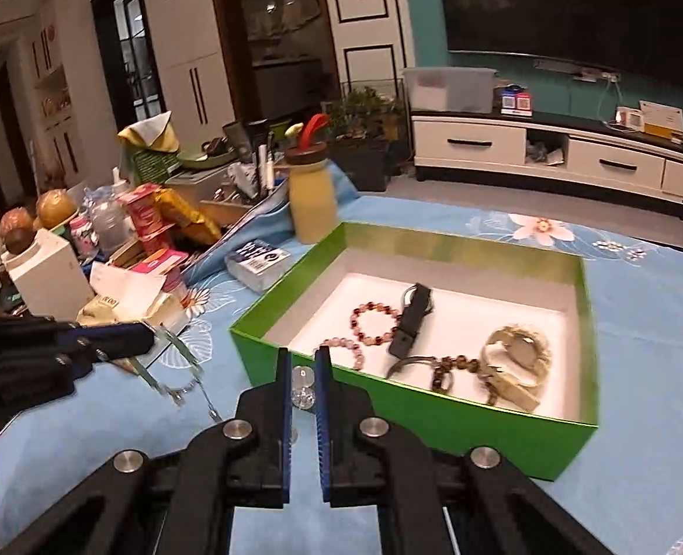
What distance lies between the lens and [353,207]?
62.5cm

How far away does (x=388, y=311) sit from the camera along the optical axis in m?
0.38

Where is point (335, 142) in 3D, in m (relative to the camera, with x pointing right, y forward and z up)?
(-0.024, 1.994, 0.782)

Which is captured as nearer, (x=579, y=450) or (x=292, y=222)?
(x=579, y=450)

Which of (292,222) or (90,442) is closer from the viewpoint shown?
(90,442)

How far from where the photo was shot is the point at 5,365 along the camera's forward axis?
0.10 meters

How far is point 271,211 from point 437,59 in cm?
184.0

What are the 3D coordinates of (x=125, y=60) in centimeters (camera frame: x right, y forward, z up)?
(-230.0, 287.5, 238.6)

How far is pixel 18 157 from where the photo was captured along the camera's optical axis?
3108mm

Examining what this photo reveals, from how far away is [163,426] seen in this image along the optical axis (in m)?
0.28

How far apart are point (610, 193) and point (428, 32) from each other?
4.457 ft

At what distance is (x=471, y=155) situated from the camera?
1.72 m

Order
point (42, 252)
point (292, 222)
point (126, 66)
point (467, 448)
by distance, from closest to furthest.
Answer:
point (467, 448), point (42, 252), point (292, 222), point (126, 66)

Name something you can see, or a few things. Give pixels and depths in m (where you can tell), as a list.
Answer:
- yellow bottle [311, 203]: 0.508 m
- red bead bracelet [373, 322]
- black strap [413, 319]: 0.320 m
- gold watch [516, 360]: 0.302 m
- green box [434, 416]: 0.215 m
- pink bead bracelet [346, 349]

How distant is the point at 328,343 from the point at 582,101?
2.12 meters

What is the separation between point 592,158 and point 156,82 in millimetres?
3368

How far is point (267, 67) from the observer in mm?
2853

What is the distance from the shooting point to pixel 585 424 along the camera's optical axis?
16.2 centimetres
